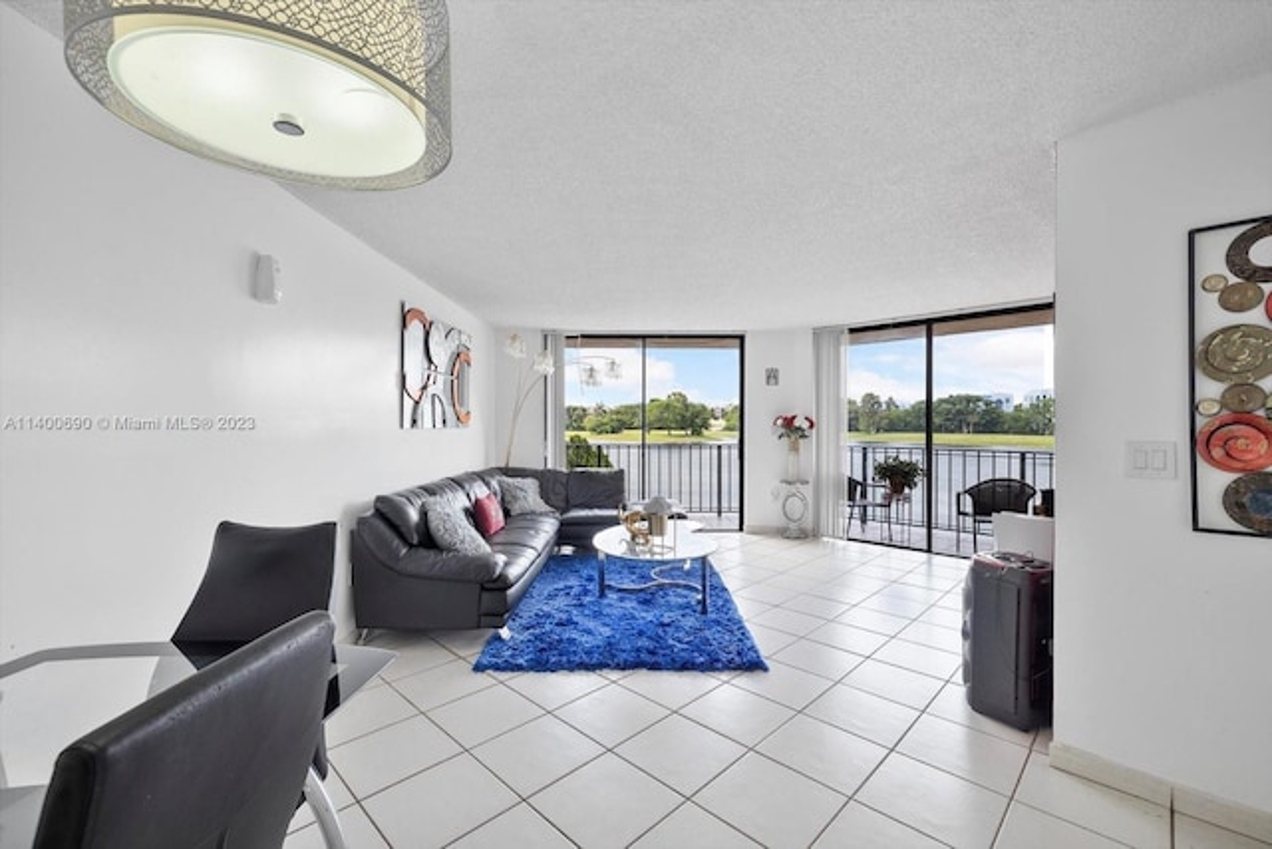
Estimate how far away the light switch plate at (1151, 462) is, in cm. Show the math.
Endpoints: (1125, 460), (1176, 460)
Real span: about 18.3 cm
Span in pixels = 1176 - 1125 = 51 px
Focal length: about 520 px
Depth = focal length * real span / span in pixels = 520 * 18.3 / 51 = 186.6 cm
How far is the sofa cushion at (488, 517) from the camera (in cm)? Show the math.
Endpoints: (479, 495), (495, 535)
Real span: about 34.5 cm
Span in pixels = sqrt((495 - 479)^2 + (535 - 495)^2) = 43 px
Depth = focal length * real span / span in pixels = 520 * 34.5 / 43 = 417.2 cm
